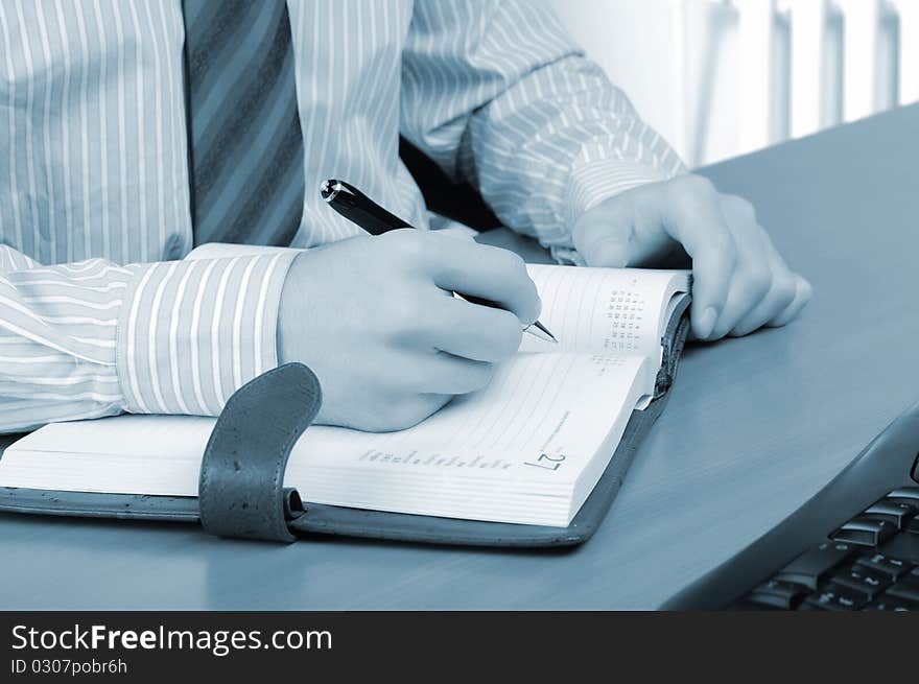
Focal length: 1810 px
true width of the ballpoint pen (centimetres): 1
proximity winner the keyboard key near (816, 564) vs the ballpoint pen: keyboard key
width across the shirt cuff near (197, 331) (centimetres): 6
